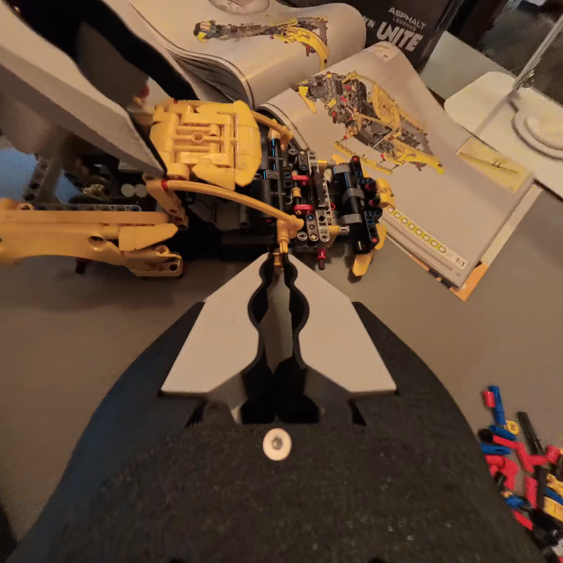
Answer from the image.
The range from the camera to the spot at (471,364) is 174 millimetres.
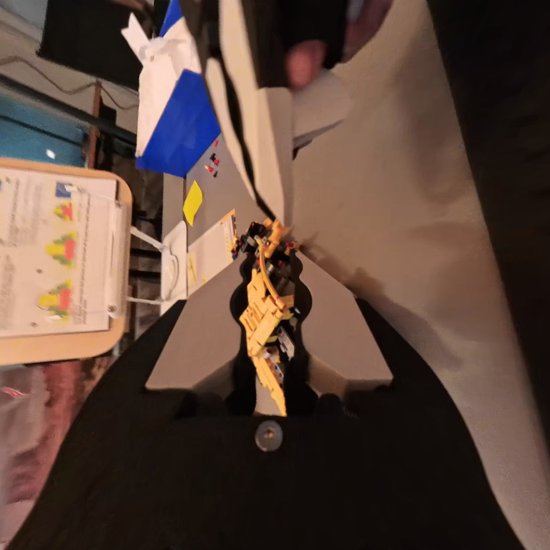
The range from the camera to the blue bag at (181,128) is 422 millimetres.
